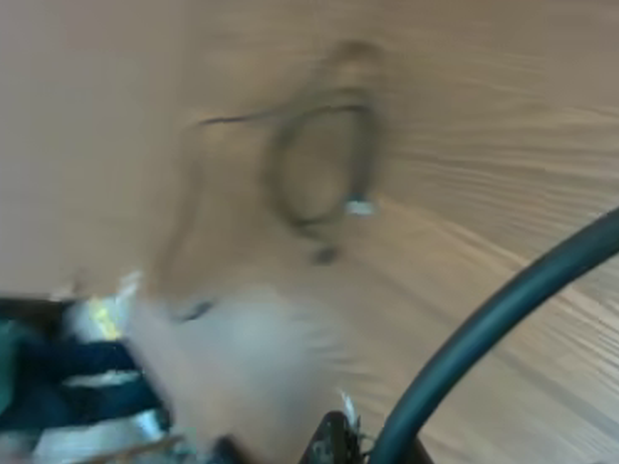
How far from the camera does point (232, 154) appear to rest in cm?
79.6

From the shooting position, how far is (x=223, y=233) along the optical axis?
2.567ft

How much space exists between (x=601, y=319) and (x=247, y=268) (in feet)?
1.52

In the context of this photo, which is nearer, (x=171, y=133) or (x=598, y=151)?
(x=598, y=151)

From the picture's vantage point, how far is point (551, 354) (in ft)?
1.26

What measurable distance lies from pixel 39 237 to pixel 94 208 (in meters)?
0.09

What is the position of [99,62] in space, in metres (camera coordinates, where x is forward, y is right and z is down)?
(0.864, -0.310, -0.253)

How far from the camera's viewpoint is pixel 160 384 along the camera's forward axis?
0.87m

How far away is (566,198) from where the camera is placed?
39.2cm

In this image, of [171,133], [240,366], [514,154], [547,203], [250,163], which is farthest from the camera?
[171,133]

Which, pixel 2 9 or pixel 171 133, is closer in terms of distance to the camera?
pixel 2 9

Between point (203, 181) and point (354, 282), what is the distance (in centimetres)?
37.9

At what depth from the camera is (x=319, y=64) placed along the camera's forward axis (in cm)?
66.2

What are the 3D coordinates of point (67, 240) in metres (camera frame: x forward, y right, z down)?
(0.933, -0.385, 0.014)

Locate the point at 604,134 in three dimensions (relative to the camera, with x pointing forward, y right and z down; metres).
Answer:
(0.375, 0.215, -0.071)

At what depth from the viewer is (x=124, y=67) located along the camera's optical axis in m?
0.88

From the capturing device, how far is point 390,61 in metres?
0.56

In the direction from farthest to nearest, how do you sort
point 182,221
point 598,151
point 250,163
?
point 182,221 > point 250,163 > point 598,151

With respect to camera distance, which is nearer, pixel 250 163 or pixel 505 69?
pixel 505 69

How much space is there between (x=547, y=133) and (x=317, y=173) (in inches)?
11.23

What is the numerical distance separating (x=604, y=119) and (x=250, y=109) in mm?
503

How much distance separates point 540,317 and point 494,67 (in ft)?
0.72

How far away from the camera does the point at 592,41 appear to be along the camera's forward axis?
0.39 metres
